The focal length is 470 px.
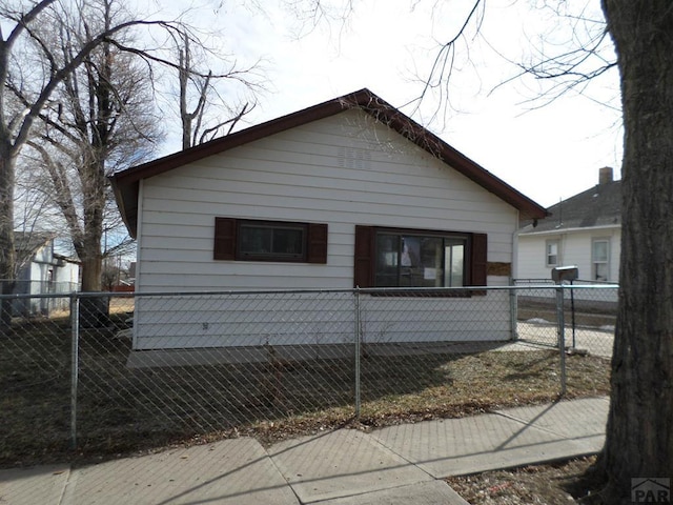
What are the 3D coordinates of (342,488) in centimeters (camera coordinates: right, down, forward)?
(4, 162, 320)

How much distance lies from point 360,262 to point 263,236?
189 centimetres

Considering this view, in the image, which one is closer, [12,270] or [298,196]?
[298,196]

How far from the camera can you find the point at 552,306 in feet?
61.4

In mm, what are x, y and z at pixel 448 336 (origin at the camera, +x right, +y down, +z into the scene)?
(2276, 1699, 9484)

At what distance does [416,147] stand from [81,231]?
1029 cm

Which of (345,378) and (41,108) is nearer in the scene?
(345,378)

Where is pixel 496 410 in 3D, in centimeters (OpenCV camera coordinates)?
(174, 171, 505)

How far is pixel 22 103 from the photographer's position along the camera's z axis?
13516 millimetres

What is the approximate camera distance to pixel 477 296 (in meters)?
9.70

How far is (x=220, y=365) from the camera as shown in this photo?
6.95m

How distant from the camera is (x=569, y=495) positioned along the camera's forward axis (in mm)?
3152

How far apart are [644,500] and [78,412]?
4.86 metres

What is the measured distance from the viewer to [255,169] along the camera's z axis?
330 inches

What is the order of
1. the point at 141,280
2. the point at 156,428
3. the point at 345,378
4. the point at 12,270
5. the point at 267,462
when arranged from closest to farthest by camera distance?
the point at 267,462 → the point at 156,428 → the point at 345,378 → the point at 141,280 → the point at 12,270

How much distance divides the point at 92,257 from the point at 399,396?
44.0ft

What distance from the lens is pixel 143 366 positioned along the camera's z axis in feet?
21.9

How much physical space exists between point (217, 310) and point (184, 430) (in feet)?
12.8

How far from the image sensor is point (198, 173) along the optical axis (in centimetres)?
806

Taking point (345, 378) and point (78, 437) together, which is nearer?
point (78, 437)

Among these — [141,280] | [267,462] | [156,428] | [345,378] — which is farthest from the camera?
[141,280]

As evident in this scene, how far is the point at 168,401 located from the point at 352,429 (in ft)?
7.14

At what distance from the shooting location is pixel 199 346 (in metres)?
7.91
